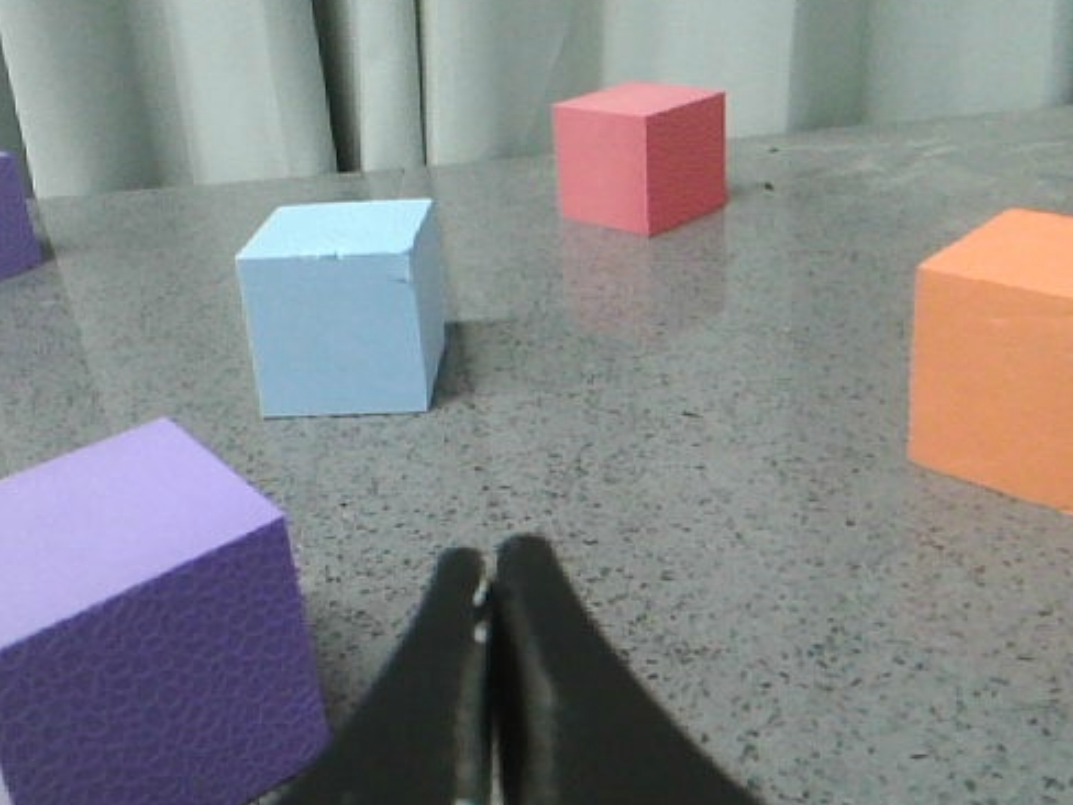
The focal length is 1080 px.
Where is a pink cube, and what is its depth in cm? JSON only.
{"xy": [640, 146], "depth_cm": 51.2}
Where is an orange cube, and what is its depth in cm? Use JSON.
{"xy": [1052, 320], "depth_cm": 27.6}
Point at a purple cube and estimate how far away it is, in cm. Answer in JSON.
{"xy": [108, 597], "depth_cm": 19.5}
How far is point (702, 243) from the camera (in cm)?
51.7
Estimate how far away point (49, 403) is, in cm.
41.6
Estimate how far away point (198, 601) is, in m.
0.207
